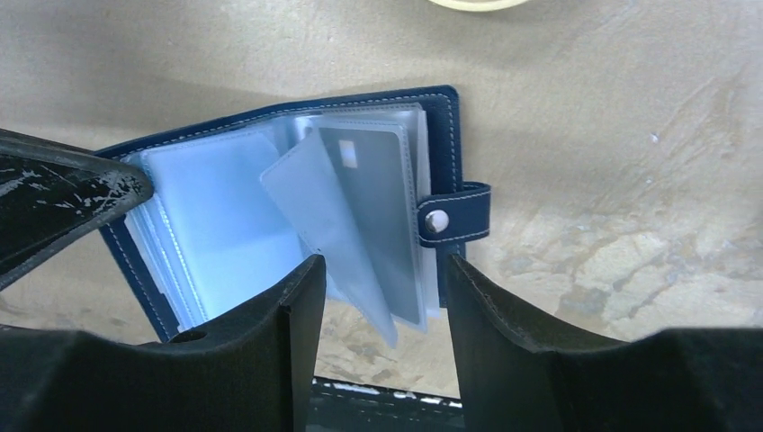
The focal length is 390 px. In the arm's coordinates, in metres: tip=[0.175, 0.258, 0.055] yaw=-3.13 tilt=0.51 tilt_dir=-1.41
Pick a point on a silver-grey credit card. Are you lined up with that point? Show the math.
Silver-grey credit card: pixel (381, 193)
Going straight down, the gripper lands at: (387, 248)
Error right in the image ≈ -0.002 m
Error up in the image ≈ 0.023 m
Image right, in the arm's axes = (cos(yaw), sin(yaw)) = (cos(-3.13), sin(-3.13)) = (-1.000, -0.012)
Image up, in the arm's axes = (-sin(yaw), cos(yaw)) = (0.012, -1.000)
Move = error right * image right + error up * image up = -0.002 * (-1.000, -0.012) + 0.023 * (0.012, -1.000) = (0.002, -0.023) m
Target = tip + move = (0.175, 0.258) + (0.002, -0.023) = (0.177, 0.235) m
Distance to move = sqrt(0.002^2 + (-0.023)^2) = 0.023 m
Lined up (within 0.02 m)? 0.023 >= 0.02, so no
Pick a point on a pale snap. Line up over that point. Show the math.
Pale snap: pixel (438, 220)
Going straight down, the gripper lands at: (387, 248)
Error right in the image ≈ 0.020 m
Error up in the image ≈ 0.013 m
Image right, in the arm's axes = (cos(yaw), sin(yaw)) = (cos(-3.13), sin(-3.13)) = (-1.000, -0.012)
Image up, in the arm's axes = (-sin(yaw), cos(yaw)) = (0.012, -1.000)
Move = error right * image right + error up * image up = 0.020 * (-1.000, -0.012) + 0.013 * (0.012, -1.000) = (-0.020, -0.013) m
Target = tip + move = (0.175, 0.258) + (-0.020, -0.013) = (0.155, 0.245) m
Distance to move = sqrt((-0.020)^2 + (-0.013)^2) = 0.024 m
Lined up to begin with (within 0.02 m)? 0.024 >= 0.02, so no
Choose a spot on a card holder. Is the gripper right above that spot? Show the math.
Card holder: pixel (225, 217)
Going straight down, the gripper lands at: (387, 248)
Error right in the image ≈ -0.066 m
Error up in the image ≈ 0.012 m
Image right, in the arm's axes = (cos(yaw), sin(yaw)) = (cos(-3.13), sin(-3.13)) = (-1.000, -0.012)
Image up, in the arm's axes = (-sin(yaw), cos(yaw)) = (0.012, -1.000)
Move = error right * image right + error up * image up = -0.066 * (-1.000, -0.012) + 0.012 * (0.012, -1.000) = (0.066, -0.011) m
Target = tip + move = (0.175, 0.258) + (0.066, -0.011) = (0.241, 0.247) m
Distance to move = sqrt(0.066^2 + (-0.011)^2) = 0.067 m
Lined up (within 0.02 m)? 0.067 >= 0.02, so no
